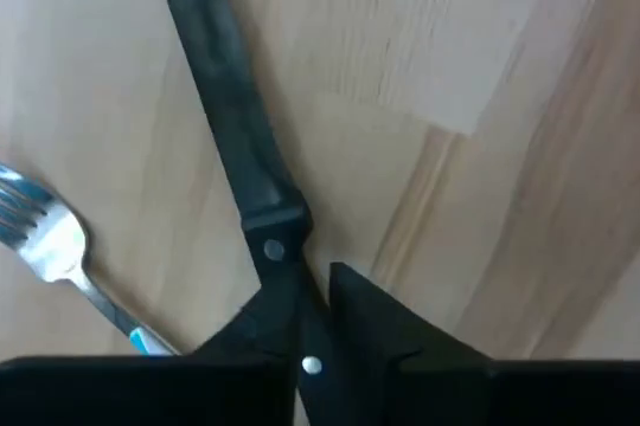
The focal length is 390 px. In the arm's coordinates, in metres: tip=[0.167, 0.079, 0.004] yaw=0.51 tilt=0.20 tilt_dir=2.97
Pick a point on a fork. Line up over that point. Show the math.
Fork: pixel (46, 238)
Where the gripper would land: (323, 267)
Offset right in the image ≈ -0.093 m
Offset up in the image ≈ 0.008 m
Image right, in the arm's axes = (cos(yaw), sin(yaw)) = (cos(0.51), sin(0.51)) = (0.873, 0.488)
Image up, in the arm's axes = (-sin(yaw), cos(yaw)) = (-0.488, 0.873)
Move = offset right × image right + offset up × image up = -0.093 × (0.873, 0.488) + 0.008 × (-0.488, 0.873) = (-0.085, -0.038) m
Target = tip + move = (0.167, 0.079) + (-0.085, -0.038) = (0.082, 0.041) m
Length of the move = √((-0.085)² + (-0.038)²) = 0.093 m
Lined up before the move (within 0.02 m)? 0.093 ≥ 0.02, so no
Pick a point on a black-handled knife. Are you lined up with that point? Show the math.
Black-handled knife: pixel (241, 142)
Where the gripper would land: (323, 267)
Offset right in the image ≈ -0.021 m
Offset up in the image ≈ 0.039 m
Image right, in the arm's axes = (cos(yaw), sin(yaw)) = (cos(0.51), sin(0.51)) = (0.873, 0.488)
Image up, in the arm's axes = (-sin(yaw), cos(yaw)) = (-0.488, 0.873)
Move = offset right × image right + offset up × image up = -0.021 × (0.873, 0.488) + 0.039 × (-0.488, 0.873) = (-0.037, 0.024) m
Target = tip + move = (0.167, 0.079) + (-0.037, 0.024) = (0.130, 0.103) m
Length of the move = √((-0.037)² + 0.024²) = 0.044 m
Lined up (within 0.02 m)? 0.044 ≥ 0.02, so no
